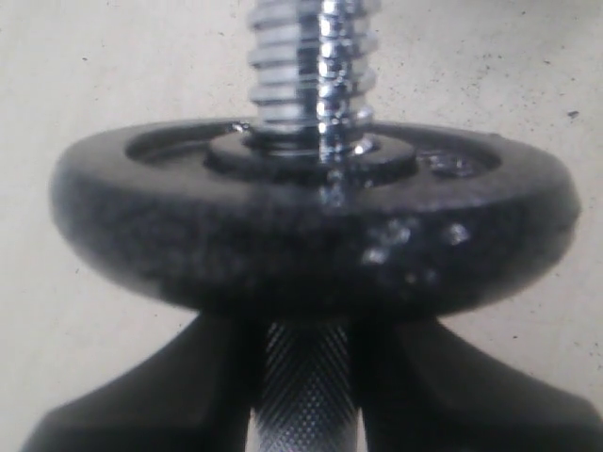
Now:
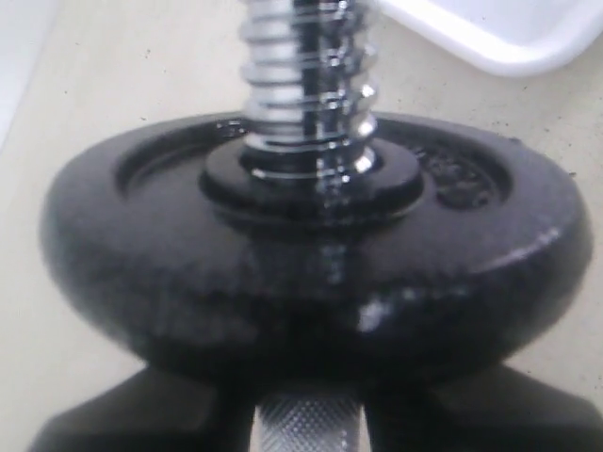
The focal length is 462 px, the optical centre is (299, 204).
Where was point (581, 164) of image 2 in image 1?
[586, 100]
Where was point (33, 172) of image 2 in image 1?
out of view
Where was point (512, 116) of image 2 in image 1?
[506, 45]
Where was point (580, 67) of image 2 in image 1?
out of view
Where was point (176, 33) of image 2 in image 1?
out of view
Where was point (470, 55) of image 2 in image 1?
out of view
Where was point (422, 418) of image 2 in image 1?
on the gripper
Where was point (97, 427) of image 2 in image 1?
on the gripper
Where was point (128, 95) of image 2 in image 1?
[70, 37]
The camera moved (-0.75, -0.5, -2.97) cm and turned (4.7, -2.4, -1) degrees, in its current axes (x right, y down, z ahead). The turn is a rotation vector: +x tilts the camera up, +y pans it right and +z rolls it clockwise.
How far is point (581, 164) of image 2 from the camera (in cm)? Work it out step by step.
Match in image 1: (586, 100)
Lens distortion: small
With the camera's turn undone = (586, 100) rotated by (-4.7, 2.4, 1) degrees = (611, 142)
Shift in x = 611 - 581 = 30 px
Pixels from centre = 611 - 299 = 312 px
Depth = (focal length * move right - pixels from centre * move ahead) / shift = (462 * (-0.75) - 312 * (-2.97)) / 30 = (-346.5 - (-926.64)) / 30 = 580.14 / 30 = 19.3 cm
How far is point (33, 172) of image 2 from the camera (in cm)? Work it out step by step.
Match in image 1: out of view, so can't triangulate
Depth by eye ~ 40.2 cm
